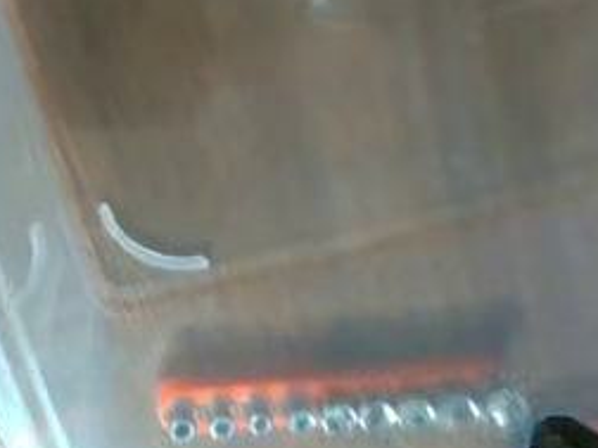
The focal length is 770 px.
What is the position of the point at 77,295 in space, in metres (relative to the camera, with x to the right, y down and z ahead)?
(-0.070, 0.023, 0.237)

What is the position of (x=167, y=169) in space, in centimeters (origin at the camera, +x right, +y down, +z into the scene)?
(-4.0, -1.6, 22.9)

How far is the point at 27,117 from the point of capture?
0.695 ft

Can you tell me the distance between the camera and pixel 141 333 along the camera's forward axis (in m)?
0.248

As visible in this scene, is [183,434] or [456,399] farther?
[456,399]

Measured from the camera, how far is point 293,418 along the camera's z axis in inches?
10.85

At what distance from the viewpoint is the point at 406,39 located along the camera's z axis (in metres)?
0.236

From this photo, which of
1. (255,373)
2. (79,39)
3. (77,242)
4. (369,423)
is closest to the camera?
(79,39)

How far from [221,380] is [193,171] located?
0.075 m

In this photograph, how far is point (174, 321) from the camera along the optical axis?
0.249 metres

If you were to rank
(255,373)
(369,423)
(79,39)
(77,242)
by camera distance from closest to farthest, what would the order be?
(79,39)
(77,242)
(255,373)
(369,423)

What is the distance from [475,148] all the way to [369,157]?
0.115 ft

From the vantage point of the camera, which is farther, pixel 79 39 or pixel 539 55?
pixel 539 55

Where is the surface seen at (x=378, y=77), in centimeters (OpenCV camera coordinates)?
(2.3, -4.4, 23.7)

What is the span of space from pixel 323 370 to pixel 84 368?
0.082 m

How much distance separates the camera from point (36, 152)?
0.216m

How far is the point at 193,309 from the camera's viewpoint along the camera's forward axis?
249 millimetres

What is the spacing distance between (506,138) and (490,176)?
1.3 cm

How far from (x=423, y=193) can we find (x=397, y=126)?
0.025 meters

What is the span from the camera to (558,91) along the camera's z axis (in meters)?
0.256

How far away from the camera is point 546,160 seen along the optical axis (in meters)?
0.264

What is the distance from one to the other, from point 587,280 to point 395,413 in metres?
0.080

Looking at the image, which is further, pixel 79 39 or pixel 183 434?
pixel 183 434
